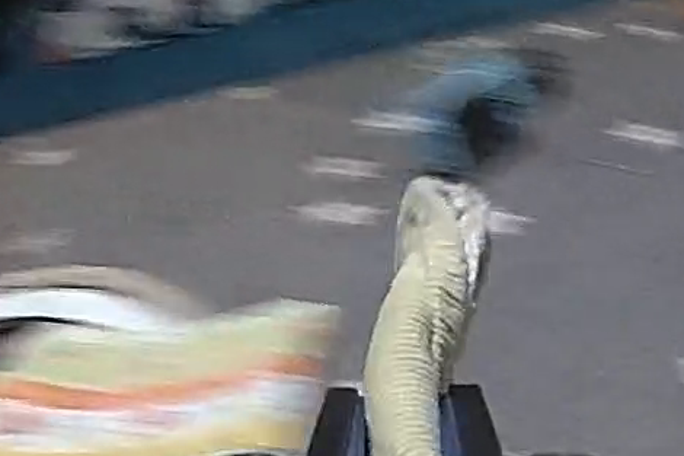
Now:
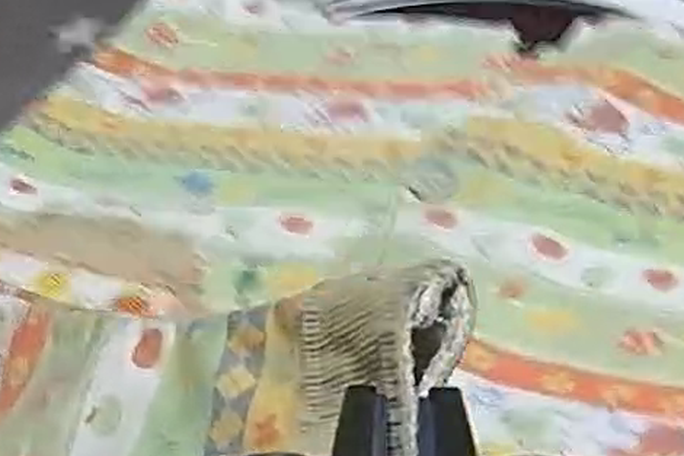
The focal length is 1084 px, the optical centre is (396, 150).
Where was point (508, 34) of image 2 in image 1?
out of view
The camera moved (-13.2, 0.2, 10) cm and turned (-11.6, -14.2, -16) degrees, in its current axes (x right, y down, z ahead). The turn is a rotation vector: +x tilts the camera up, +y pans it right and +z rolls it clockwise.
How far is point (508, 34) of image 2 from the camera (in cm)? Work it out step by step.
In image 1: out of view, so can't triangulate
Depth ≈ 41.4 cm
